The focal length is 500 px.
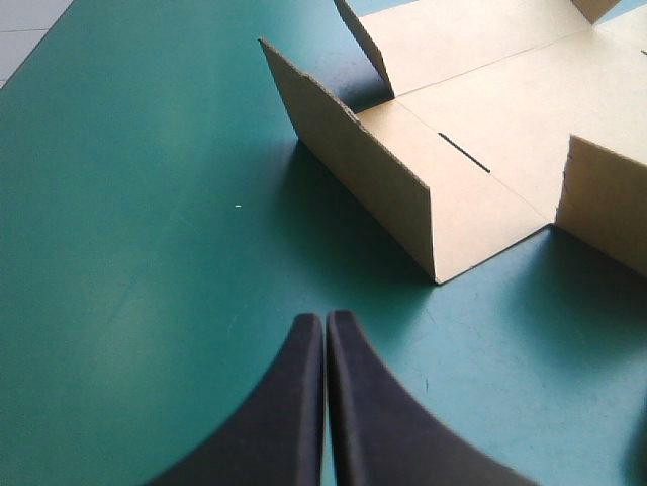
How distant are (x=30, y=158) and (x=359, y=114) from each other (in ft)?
0.886

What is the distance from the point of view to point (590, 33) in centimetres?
53.6

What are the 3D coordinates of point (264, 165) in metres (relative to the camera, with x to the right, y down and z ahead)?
(-0.043, -0.041, 0.394)

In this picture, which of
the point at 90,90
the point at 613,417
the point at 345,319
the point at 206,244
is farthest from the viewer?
the point at 90,90

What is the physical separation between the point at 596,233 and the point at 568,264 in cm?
2.6

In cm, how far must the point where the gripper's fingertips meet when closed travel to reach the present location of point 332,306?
18.6

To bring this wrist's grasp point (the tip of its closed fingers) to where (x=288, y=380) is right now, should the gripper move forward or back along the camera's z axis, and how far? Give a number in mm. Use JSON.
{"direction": "back", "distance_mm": 34}

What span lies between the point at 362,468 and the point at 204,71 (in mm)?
475

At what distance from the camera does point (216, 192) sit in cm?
37.3

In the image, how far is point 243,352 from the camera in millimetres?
284

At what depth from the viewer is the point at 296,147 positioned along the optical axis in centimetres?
40.9

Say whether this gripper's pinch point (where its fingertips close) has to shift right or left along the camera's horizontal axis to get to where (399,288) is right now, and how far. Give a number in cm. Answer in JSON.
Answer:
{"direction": "right", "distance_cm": 4.9}

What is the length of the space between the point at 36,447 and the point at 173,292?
0.341ft

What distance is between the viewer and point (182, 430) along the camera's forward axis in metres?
0.255

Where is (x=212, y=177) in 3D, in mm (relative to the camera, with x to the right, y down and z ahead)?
(-82, -31, 384)

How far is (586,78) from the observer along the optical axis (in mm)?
477

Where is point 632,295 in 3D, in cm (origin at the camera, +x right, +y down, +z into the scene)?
(19.2, 4.7, 31.0)

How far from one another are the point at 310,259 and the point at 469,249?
0.106 m

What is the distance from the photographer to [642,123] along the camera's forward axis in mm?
429

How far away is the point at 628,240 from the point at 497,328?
0.307 ft

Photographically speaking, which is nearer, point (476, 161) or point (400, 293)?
point (400, 293)

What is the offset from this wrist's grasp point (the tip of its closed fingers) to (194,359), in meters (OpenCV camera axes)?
(-0.071, 0.048, 0.161)

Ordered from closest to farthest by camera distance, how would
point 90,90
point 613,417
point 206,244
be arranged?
point 613,417 → point 206,244 → point 90,90

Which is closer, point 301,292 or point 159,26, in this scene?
point 301,292

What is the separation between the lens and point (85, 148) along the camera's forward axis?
408mm

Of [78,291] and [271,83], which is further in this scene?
[271,83]

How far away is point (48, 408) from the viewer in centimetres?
26.3
